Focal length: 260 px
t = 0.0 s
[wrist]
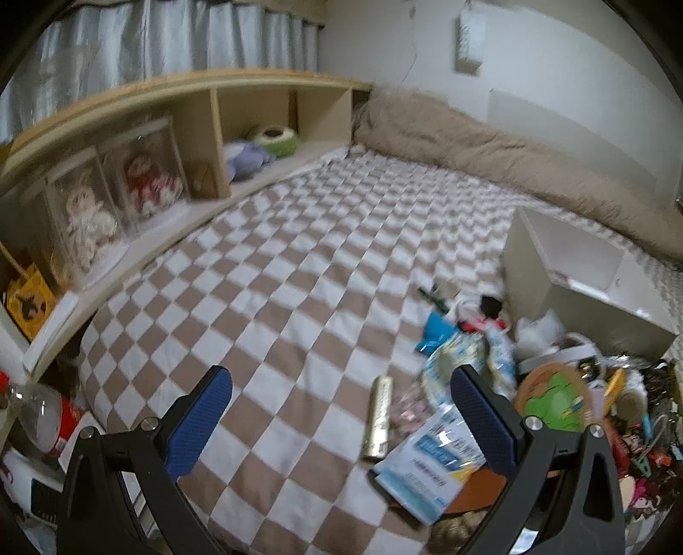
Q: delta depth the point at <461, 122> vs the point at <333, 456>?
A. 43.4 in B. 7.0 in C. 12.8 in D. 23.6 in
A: D. 23.6 in
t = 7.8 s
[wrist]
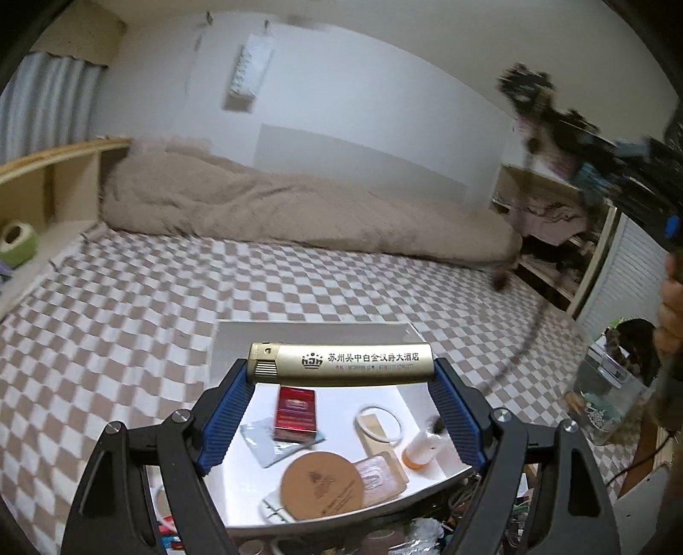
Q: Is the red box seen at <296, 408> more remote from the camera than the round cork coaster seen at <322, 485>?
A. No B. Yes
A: B. Yes
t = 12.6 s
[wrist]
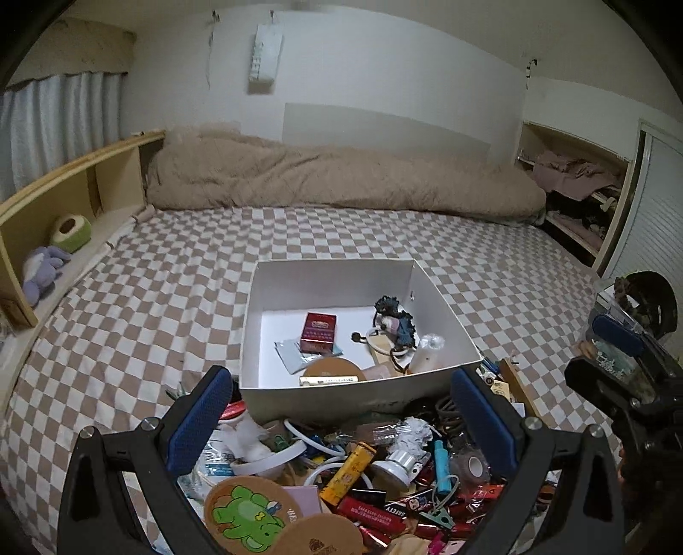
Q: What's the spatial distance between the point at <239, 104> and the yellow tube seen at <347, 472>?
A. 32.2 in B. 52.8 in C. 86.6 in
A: B. 52.8 in
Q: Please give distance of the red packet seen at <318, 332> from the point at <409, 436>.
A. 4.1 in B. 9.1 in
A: B. 9.1 in
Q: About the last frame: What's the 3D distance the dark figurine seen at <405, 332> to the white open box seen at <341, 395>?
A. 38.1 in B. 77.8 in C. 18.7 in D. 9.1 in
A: D. 9.1 in
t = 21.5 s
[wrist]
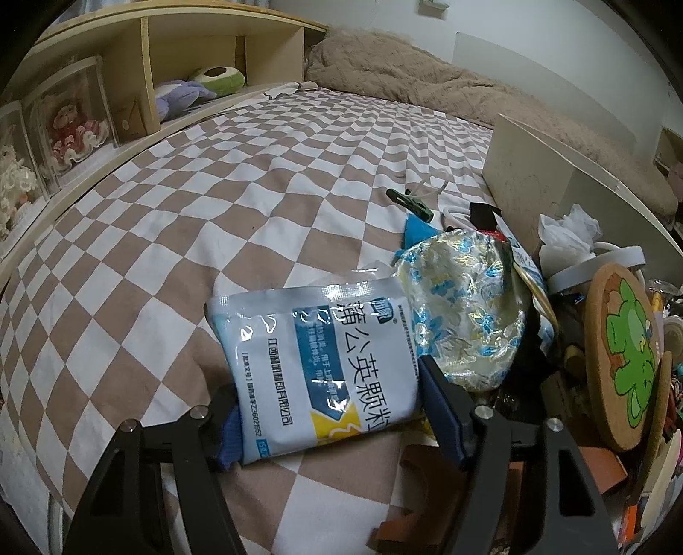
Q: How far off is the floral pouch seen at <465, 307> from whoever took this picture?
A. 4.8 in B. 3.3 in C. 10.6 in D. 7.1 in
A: A. 4.8 in
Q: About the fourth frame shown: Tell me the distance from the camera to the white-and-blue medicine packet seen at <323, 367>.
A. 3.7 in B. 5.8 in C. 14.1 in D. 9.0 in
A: A. 3.7 in
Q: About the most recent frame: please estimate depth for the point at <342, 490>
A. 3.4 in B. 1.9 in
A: A. 3.4 in
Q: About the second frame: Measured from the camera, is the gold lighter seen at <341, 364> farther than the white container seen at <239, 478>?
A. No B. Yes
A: A. No
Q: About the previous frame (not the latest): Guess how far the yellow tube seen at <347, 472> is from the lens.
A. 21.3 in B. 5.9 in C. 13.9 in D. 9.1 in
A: D. 9.1 in
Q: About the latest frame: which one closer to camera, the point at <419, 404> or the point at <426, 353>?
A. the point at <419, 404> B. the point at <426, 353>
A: A. the point at <419, 404>
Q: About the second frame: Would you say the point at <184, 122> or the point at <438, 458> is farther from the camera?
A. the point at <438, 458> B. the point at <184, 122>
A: B. the point at <184, 122>
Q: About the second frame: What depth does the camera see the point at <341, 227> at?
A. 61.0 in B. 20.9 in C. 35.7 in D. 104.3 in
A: C. 35.7 in
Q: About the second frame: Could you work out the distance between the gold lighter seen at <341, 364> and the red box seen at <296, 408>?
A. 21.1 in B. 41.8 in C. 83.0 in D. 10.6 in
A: D. 10.6 in
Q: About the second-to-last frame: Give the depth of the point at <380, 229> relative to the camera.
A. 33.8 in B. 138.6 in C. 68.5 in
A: A. 33.8 in
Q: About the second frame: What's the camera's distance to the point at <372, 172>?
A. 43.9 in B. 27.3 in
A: A. 43.9 in
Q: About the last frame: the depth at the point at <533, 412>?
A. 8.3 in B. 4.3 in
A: B. 4.3 in
